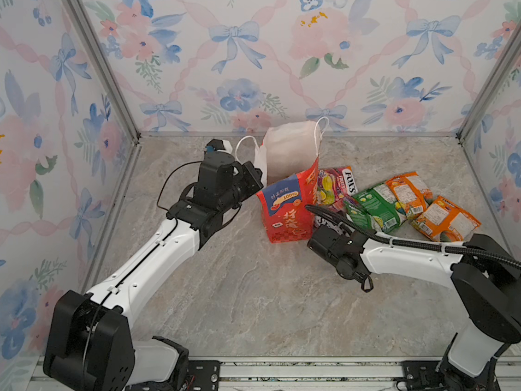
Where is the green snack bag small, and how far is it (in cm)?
(380, 201), 102.2 cm
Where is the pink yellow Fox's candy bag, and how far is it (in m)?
(335, 185), 1.063 m
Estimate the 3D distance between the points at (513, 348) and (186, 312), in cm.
77.5
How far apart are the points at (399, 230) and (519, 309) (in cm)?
52.3
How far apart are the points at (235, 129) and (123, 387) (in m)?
0.913
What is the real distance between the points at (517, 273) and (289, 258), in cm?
55.1
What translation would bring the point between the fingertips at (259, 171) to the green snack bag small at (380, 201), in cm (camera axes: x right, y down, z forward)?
34.7, 9.1, 19.2
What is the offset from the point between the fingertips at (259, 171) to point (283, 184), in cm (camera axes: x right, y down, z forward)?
5.8, 3.1, -4.4
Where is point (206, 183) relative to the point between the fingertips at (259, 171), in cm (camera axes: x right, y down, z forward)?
-8.2, 2.2, -21.3
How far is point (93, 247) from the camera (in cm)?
100.4
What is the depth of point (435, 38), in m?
0.990
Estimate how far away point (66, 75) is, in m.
0.884
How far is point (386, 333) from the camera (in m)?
0.821
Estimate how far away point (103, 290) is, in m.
0.446
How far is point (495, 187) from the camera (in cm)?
109.4
